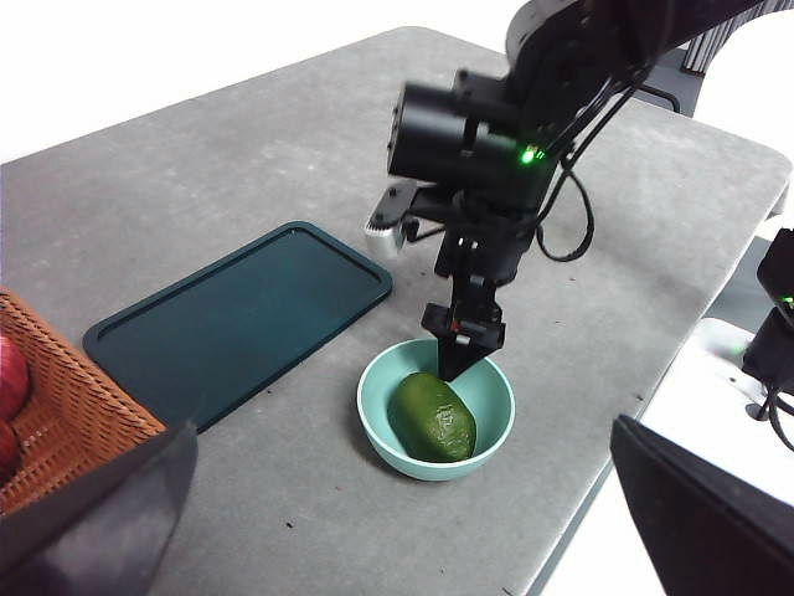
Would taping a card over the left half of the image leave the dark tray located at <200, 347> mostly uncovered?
No
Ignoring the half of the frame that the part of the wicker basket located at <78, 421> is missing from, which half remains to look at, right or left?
Left
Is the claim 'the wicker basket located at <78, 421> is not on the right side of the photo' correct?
Yes
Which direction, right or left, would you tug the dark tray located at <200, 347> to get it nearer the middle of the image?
Right
